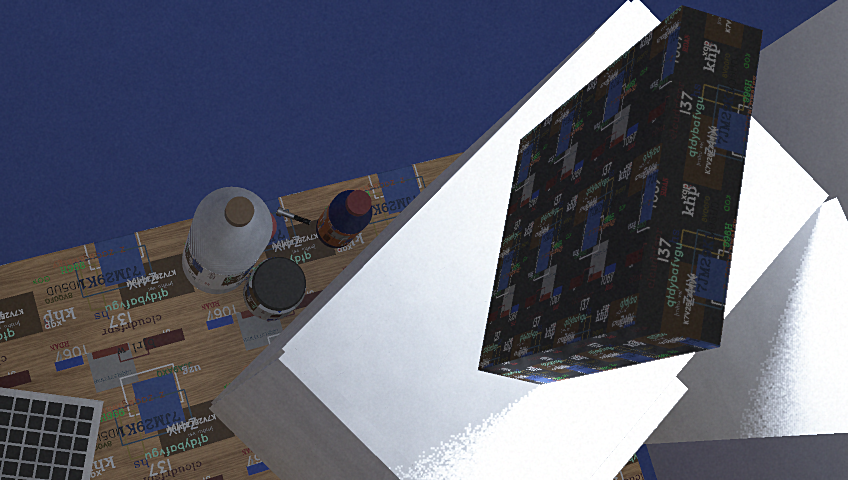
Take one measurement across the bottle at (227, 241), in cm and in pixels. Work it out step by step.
True size ≈ 8.1 cm
Endpoints: (192, 224), (258, 257)
Apparent size = √((258 − 192)² + (257 − 224)²) = 74 px
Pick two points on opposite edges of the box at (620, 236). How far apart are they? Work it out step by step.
True size ≈ 22.9 cm
Endpoints: (596, 372), (659, 23)
Apparent size = √((659 − 596)² + (372 − 23)²) = 355 px
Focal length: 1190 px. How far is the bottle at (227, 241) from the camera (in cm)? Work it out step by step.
Distance from the camera = focal length × true size ÷ apparent size = 1190 × 8.1 ÷ 74 = 130.3 cm
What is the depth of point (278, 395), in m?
0.996
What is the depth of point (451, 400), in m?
0.888
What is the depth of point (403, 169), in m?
1.637
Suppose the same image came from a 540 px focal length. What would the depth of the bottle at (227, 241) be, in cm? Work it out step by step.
Distance from the camera = focal length × true size ÷ apparent size = 540 × 8.1 ÷ 74 = 59.1 cm
